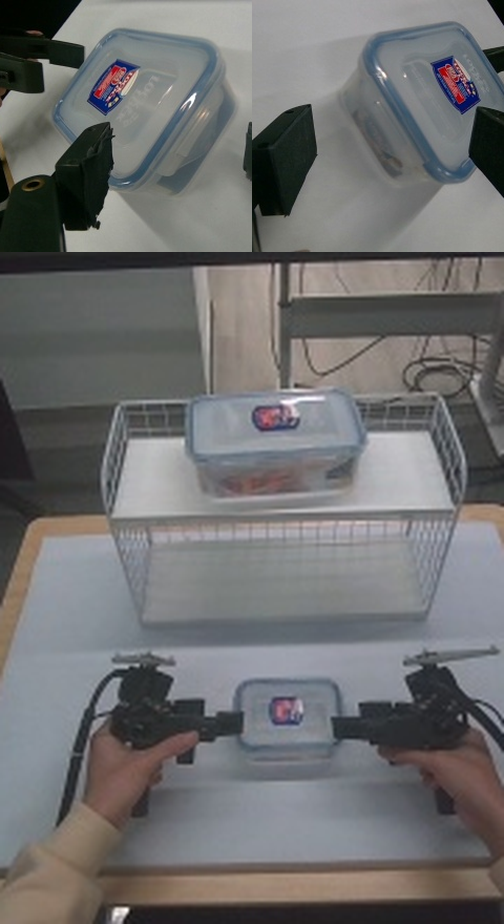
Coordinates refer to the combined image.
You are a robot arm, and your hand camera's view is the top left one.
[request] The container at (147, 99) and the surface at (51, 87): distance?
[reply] I get 25.6 cm.
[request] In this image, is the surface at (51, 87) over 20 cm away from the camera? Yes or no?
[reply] Yes
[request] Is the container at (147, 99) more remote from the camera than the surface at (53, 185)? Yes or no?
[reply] Yes
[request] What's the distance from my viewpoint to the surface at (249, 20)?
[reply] I'd say 16.6 cm.
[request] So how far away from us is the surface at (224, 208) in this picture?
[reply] Its depth is about 12.0 cm.
